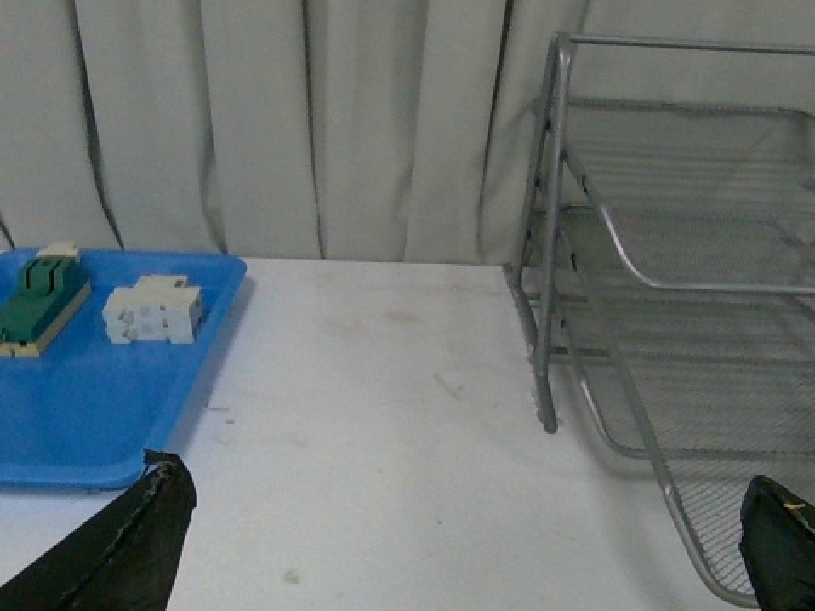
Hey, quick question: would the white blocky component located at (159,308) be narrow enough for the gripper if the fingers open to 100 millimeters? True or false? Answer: True.
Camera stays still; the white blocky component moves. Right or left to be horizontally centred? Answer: Right.
